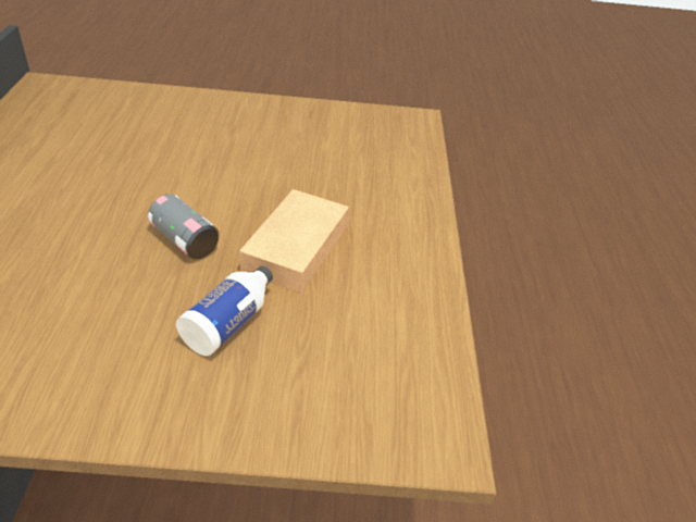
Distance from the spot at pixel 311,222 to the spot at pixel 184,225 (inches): 8.5
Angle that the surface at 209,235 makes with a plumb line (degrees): 1
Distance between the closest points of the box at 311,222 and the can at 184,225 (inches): 2.3
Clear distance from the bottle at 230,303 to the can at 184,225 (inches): 4.0
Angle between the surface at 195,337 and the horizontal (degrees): 90
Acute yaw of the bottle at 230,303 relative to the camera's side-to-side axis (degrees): 58
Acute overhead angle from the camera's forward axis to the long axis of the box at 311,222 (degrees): 18
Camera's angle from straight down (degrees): 49
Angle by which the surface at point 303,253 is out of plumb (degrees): 90
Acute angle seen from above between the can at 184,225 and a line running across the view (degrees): 45
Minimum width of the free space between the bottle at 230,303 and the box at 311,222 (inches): 0.6
